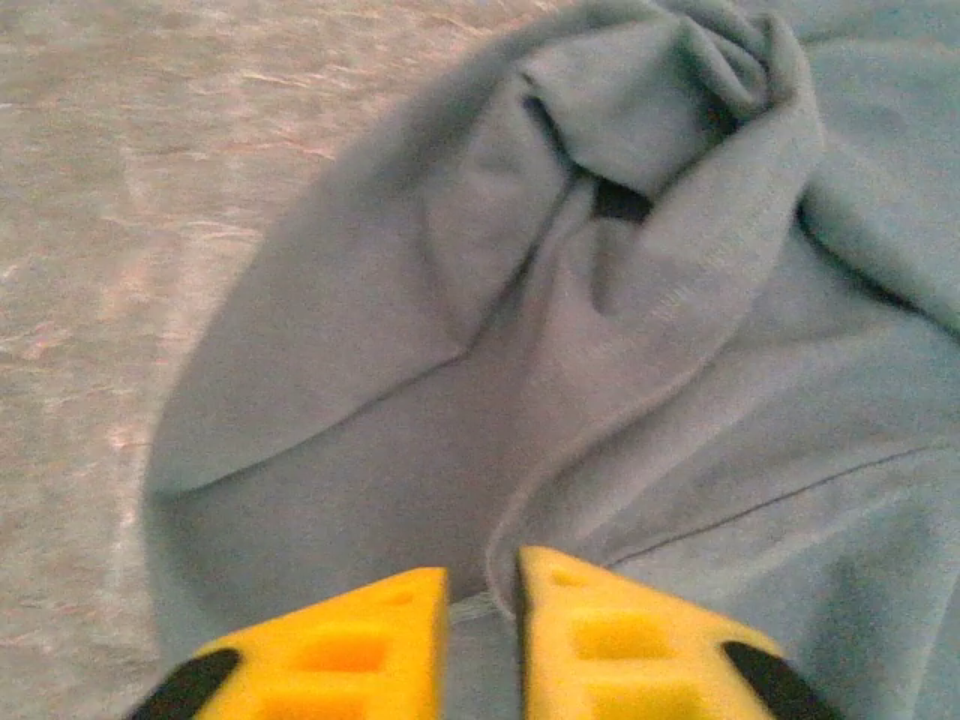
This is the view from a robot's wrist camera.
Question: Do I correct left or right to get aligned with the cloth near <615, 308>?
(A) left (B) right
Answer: B

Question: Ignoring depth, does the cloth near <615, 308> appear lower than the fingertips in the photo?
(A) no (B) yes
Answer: A

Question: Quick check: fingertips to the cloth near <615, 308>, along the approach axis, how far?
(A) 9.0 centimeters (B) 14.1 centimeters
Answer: A

